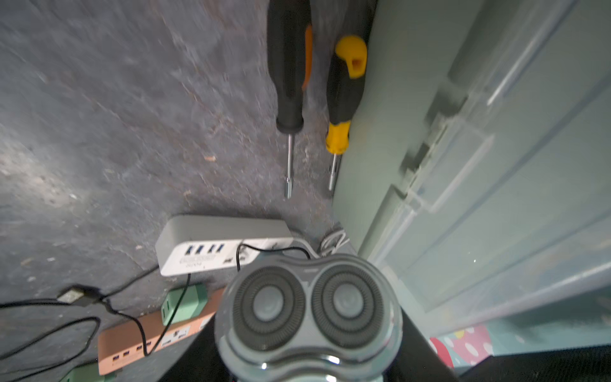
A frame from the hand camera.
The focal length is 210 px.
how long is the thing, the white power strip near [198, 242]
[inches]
Approximately 6.1 inches.
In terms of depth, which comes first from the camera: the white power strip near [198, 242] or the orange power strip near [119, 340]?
Should be the white power strip.
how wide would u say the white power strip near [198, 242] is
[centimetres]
6.1 centimetres wide.
